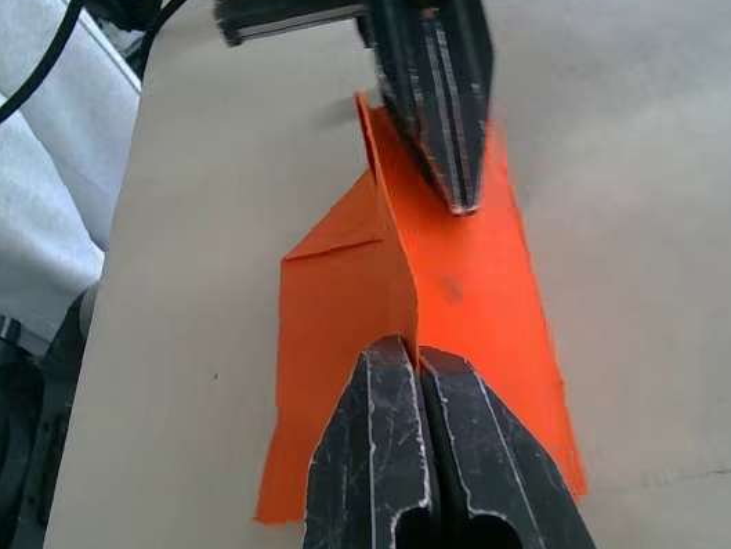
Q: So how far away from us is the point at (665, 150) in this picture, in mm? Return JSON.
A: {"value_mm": 144}
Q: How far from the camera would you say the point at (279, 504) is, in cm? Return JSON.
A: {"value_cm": 12.6}
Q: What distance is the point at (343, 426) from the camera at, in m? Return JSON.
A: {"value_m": 0.069}
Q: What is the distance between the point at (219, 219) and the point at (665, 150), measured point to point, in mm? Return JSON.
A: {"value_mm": 143}
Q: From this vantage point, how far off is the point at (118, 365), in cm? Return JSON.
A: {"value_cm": 17.2}
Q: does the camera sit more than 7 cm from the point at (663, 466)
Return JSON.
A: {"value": true}
